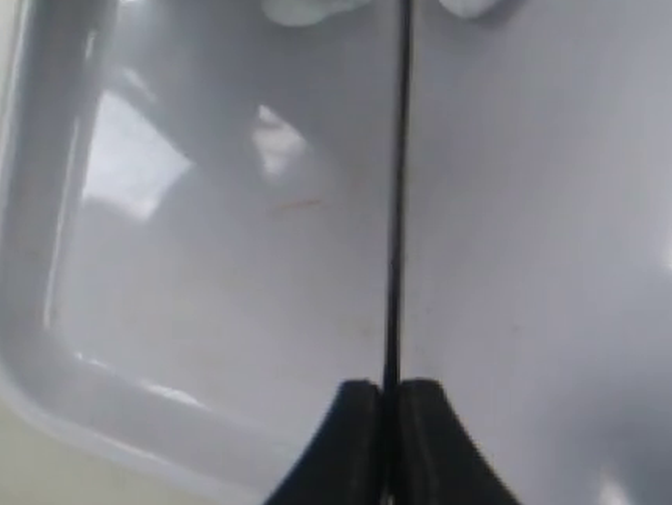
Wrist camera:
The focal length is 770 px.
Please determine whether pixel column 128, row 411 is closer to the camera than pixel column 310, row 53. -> Nope
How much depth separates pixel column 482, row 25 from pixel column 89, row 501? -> 0.053 m
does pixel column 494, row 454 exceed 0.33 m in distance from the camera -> Nope
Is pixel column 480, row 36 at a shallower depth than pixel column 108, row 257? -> Yep
